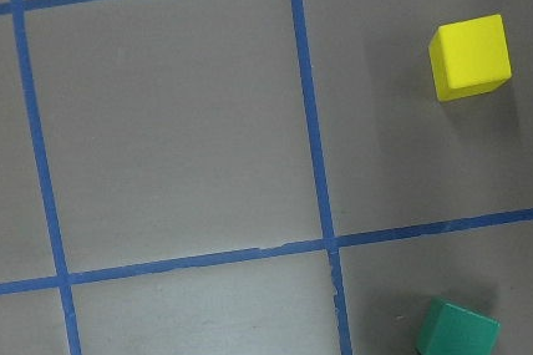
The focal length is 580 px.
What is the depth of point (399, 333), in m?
0.520
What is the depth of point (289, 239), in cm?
51.0
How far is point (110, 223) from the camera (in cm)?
50.8
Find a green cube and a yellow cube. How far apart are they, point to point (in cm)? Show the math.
Green cube: pixel (457, 338), depth ≈ 46.4 cm
Yellow cube: pixel (468, 56), depth ≈ 44.6 cm
Offset in the image plane ≈ 21.8 cm
Depth offset = 46.4 - 44.6 = 1.8 cm
Straight-line distance = √(offset in the image plane² + depth offset²) = √(21.8² + 1.8²) = 21.9 cm
